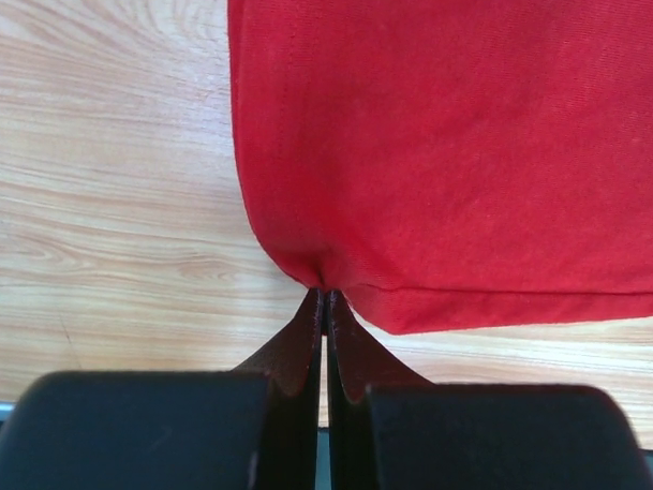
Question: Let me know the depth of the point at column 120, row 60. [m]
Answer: 0.120m

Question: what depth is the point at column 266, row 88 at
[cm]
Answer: 12.3cm

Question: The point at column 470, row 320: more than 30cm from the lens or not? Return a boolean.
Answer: False

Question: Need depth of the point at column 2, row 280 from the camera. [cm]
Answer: 15.6cm

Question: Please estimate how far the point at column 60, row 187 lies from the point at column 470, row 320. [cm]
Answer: 15.4cm

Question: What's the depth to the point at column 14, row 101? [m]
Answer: 0.125m

